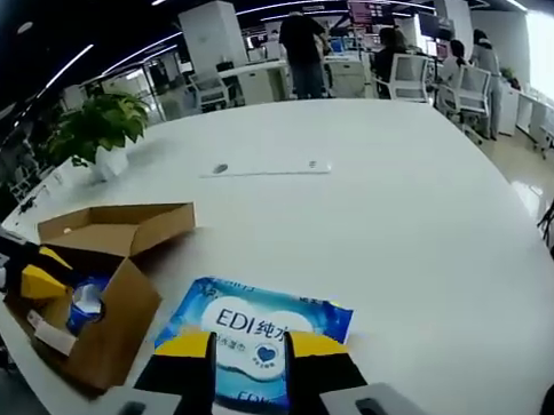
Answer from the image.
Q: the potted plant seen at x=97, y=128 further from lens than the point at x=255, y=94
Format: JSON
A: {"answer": false}
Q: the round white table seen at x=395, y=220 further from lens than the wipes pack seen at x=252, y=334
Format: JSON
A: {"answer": true}
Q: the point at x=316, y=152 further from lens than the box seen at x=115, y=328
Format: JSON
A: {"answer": true}
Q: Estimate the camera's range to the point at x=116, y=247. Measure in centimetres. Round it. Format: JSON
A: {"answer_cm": 27}
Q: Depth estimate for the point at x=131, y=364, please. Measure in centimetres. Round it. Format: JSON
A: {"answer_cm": 20}
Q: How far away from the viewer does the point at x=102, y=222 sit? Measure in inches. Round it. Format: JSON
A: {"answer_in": 17}
